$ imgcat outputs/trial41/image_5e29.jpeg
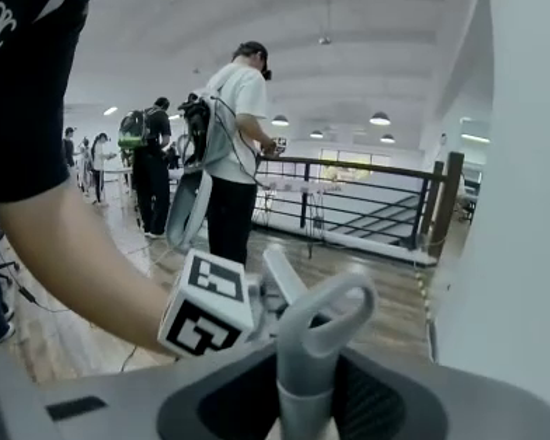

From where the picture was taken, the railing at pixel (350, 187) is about two hundred forty centimetres away.
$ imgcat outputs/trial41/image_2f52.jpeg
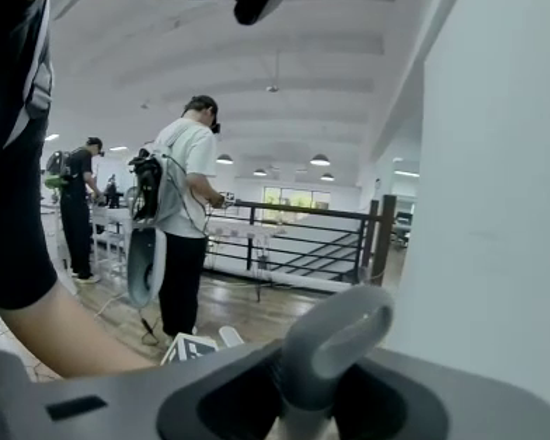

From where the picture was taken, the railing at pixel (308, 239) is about two hundred sixty-one centimetres away.
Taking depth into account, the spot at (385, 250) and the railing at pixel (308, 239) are ninety-five centimetres apart.
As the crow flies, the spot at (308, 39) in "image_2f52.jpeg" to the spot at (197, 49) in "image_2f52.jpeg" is one hundred seventy-five centimetres.
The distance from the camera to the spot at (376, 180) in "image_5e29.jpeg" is two hundred twenty-seven centimetres.
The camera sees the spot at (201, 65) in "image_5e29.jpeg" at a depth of four hundred four centimetres.
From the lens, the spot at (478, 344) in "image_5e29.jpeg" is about forty-six centimetres away.
